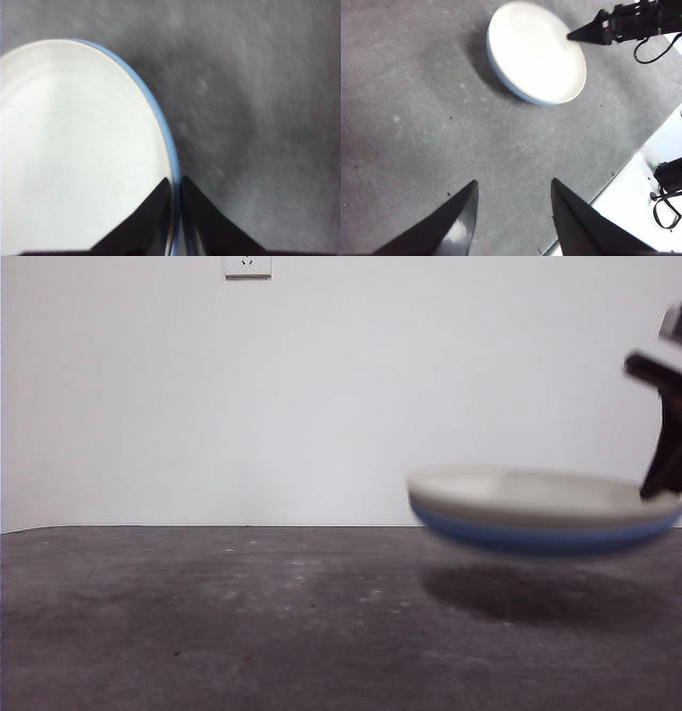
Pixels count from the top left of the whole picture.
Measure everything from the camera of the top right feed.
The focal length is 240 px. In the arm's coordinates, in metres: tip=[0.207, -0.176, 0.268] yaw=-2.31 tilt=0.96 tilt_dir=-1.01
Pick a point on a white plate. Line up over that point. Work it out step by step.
White plate: pixel (536, 51)
Where the gripper would land: (452, 244)
Offset right in the image ≈ 0.113 m
Offset up in the image ≈ 0.345 m
Image right, in the arm's axes = (cos(yaw), sin(yaw)) = (cos(-2.31), sin(-2.31)) = (-0.674, -0.739)
Image up, in the arm's axes = (-sin(yaw), cos(yaw)) = (0.739, -0.674)
Move = offset right · image right + offset up · image up = 0.113 · (-0.674, -0.739) + 0.345 · (0.739, -0.674) = (0.179, -0.316) m
Target = tip + move = (0.207, -0.176) + (0.179, -0.316) = (0.386, -0.492) m
Distance to move = √(0.179² + (-0.316)²) = 0.363 m
Already lined up (within 0.02 m)? 0.363 ≥ 0.02, so no
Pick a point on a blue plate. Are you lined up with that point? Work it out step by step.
Blue plate: pixel (518, 93)
Where the gripper would land: (452, 244)
Offset right in the image ≈ 0.077 m
Offset up in the image ≈ 0.237 m
Image right, in the arm's axes = (cos(yaw), sin(yaw)) = (cos(-2.31), sin(-2.31)) = (-0.674, -0.739)
Image up, in the arm's axes = (-sin(yaw), cos(yaw)) = (0.739, -0.674)
Move = offset right · image right + offset up · image up = 0.077 · (-0.674, -0.739) + 0.237 · (0.739, -0.674) = (0.123, -0.217) m
Target = tip + move = (0.207, -0.176) + (0.123, -0.217) = (0.330, -0.393) m
Distance to move = √(0.123² + (-0.217)²) = 0.249 m
Lined up (within 0.02 m)? 0.249 ≥ 0.02, so no
